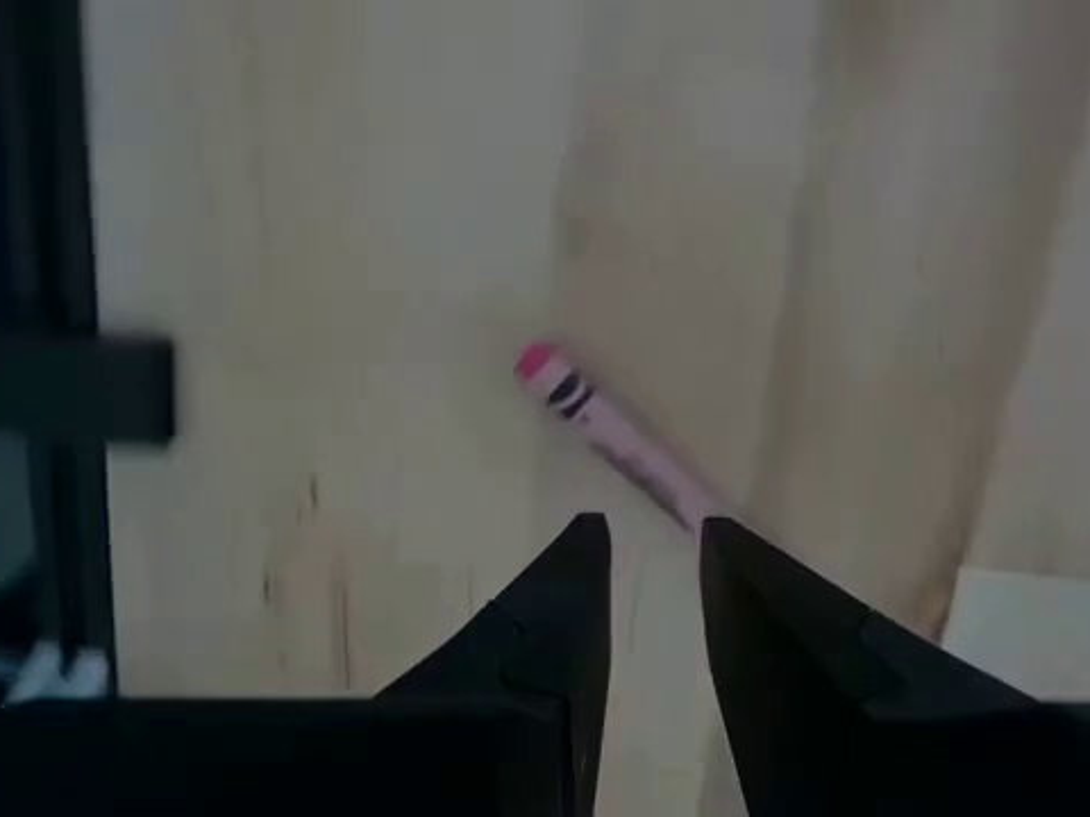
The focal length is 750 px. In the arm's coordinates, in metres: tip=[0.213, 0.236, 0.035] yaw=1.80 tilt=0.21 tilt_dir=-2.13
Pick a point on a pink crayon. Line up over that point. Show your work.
Pink crayon: at (564, 389)
Going straight down, the gripper lands at: (675, 455)
Error right in the picture ≈ -0.023 m
Error up in the picture ≈ 0.013 m
Picture right, in the arm's axes = (cos(yaw), sin(yaw)) = (cos(1.80), sin(1.80)) = (-0.227, 0.974)
Picture up, in the arm's axes = (-sin(yaw), cos(yaw)) = (-0.974, -0.227)
Move = error right × picture right + error up × picture up = -0.023 × (-0.227, 0.974) + 0.013 × (-0.974, -0.227) = (-0.007, -0.025) m
Goal = tip + move = (0.213, 0.236) + (-0.007, -0.025) = (0.206, 0.211) m
Length of the move = √((-0.007)² + (-0.025)²) = 0.026 m
Lined up already (within 0.02 m)? 0.026 ≥ 0.02, so no
